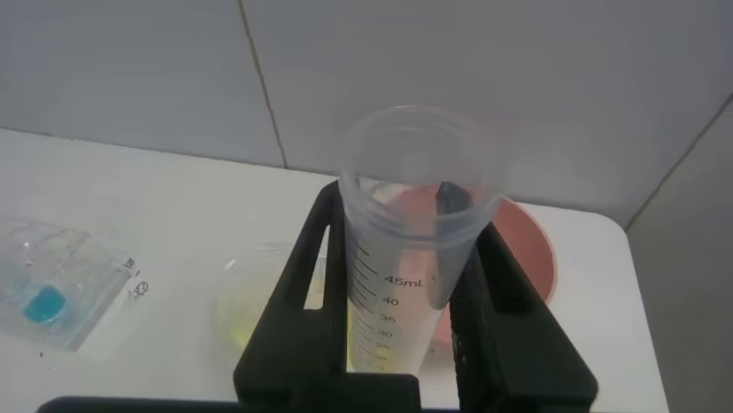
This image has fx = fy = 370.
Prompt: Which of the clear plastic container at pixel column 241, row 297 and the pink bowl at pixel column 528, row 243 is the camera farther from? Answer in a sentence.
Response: The clear plastic container is deeper.

